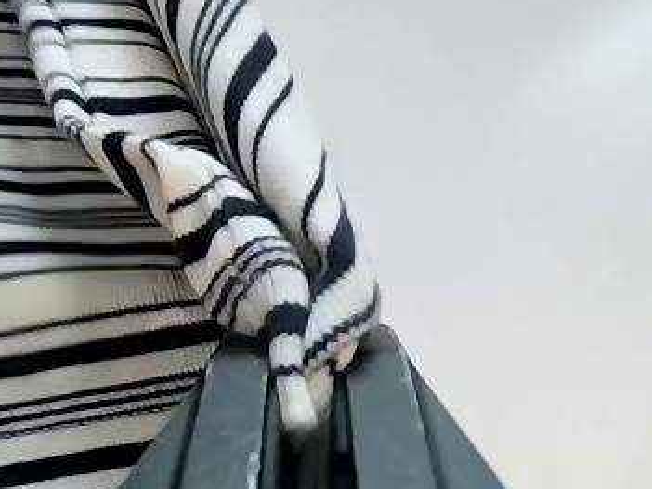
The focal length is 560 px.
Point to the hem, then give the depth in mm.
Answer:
(283, 305), 76 mm

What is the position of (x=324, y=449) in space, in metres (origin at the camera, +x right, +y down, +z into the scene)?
(0.000, 0.026, 0.071)

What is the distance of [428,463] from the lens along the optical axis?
6.3 cm

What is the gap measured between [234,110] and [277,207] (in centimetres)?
2.2

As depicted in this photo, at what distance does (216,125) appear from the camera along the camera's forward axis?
3.99 inches

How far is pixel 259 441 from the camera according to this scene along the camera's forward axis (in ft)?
0.21

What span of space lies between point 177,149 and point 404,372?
0.170 feet

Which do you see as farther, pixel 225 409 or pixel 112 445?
pixel 112 445

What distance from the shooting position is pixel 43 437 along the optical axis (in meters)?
0.10

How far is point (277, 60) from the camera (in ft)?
0.35

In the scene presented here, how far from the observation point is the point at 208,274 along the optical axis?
83mm

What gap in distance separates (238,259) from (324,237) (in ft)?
0.04

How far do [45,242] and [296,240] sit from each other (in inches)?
2.44

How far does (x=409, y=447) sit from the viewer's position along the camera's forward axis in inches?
2.50

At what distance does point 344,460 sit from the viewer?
0.208 feet

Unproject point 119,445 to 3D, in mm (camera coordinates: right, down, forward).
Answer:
(-39, 38, 104)
